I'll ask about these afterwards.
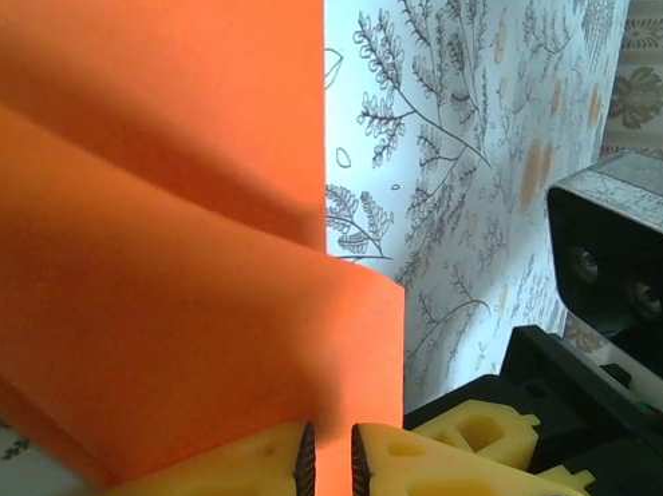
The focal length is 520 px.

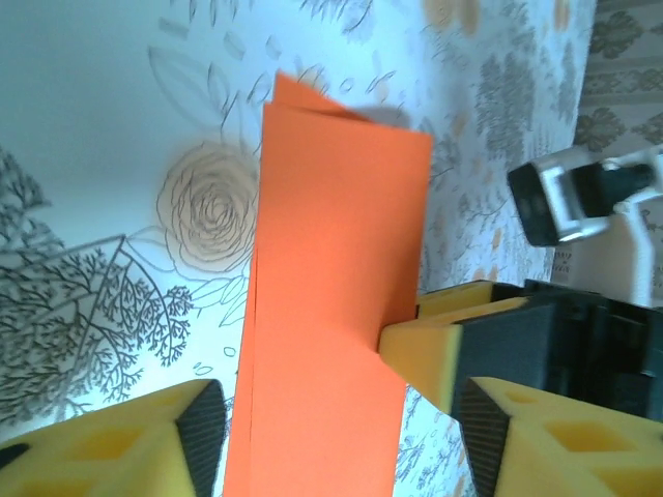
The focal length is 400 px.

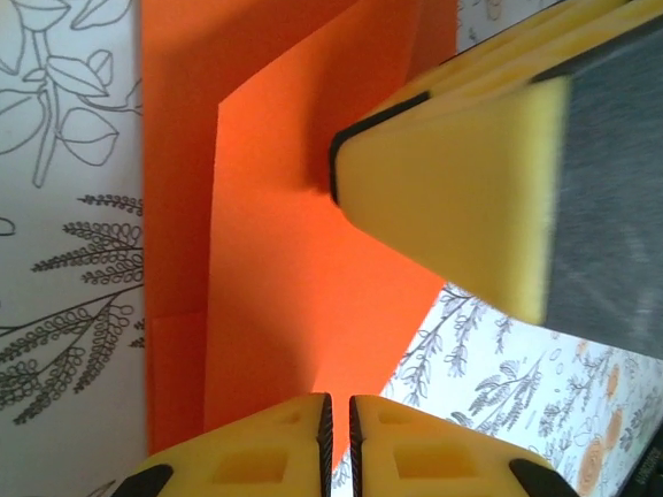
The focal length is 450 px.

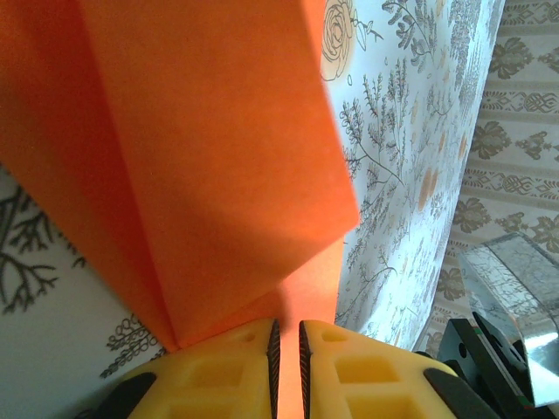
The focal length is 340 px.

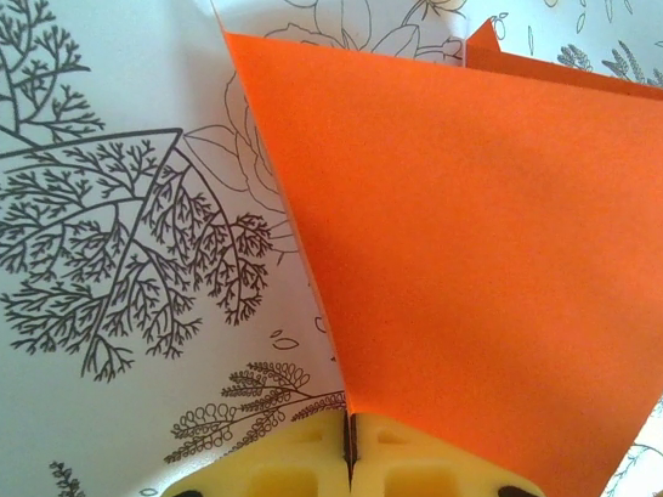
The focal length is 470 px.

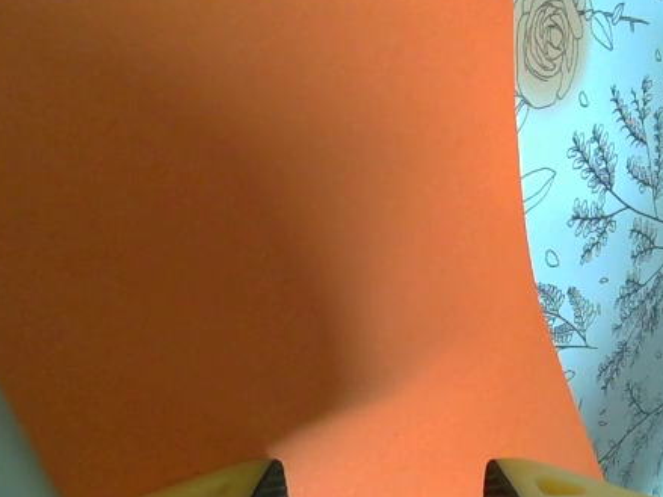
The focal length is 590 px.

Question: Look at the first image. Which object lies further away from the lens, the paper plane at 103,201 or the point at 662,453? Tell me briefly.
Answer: The point at 662,453 is deeper.

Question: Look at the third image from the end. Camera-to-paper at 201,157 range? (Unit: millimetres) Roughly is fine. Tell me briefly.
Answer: 64 millimetres from the camera.

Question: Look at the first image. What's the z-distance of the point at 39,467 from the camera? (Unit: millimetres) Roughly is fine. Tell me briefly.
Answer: Roughly 64 millimetres from the viewpoint.

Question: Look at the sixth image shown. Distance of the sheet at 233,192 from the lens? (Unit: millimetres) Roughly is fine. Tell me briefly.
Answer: Somewhere near 81 millimetres.

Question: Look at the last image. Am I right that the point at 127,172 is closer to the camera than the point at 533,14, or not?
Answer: Yes.

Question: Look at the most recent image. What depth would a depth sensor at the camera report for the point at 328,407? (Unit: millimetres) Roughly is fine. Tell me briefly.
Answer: Around 97 millimetres.

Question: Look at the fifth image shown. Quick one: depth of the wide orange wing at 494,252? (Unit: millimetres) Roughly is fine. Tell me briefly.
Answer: 87 millimetres, roughly.

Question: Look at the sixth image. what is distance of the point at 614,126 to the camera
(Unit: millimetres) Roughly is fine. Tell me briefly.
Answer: Estimated at 141 millimetres.

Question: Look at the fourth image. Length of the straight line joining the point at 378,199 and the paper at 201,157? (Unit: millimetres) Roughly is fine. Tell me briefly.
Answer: Best guess: 133 millimetres.

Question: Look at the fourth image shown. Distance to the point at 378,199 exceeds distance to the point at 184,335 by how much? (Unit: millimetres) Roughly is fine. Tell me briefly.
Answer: Roughly 108 millimetres farther from the camera.

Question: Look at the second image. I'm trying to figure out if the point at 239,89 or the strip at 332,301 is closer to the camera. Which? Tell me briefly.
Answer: It's the point at 239,89.

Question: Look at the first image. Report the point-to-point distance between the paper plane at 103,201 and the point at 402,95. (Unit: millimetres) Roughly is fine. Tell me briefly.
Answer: I get 88 millimetres.

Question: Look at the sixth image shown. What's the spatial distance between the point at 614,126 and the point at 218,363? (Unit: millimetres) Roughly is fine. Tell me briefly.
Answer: It comes to 113 millimetres.

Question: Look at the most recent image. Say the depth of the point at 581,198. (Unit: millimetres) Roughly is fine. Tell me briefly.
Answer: That's 138 millimetres.

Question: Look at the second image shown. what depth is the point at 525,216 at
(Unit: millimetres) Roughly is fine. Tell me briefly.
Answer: It's about 197 millimetres away.

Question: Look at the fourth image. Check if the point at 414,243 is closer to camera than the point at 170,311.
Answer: No.

